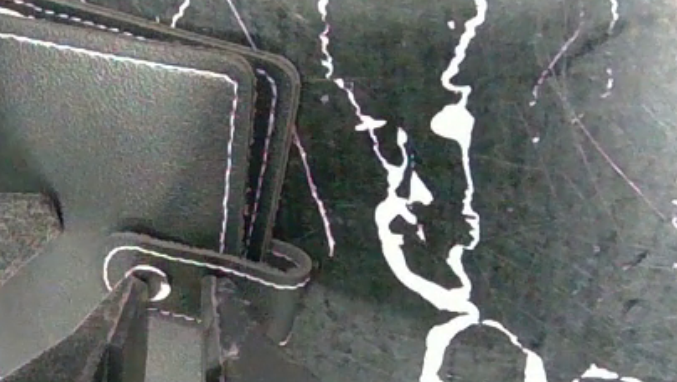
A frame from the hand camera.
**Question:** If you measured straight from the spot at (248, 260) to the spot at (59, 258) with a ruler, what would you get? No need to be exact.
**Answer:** 5cm

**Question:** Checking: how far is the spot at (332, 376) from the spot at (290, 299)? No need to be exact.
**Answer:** 3cm

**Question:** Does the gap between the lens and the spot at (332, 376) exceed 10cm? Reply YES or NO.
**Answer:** YES

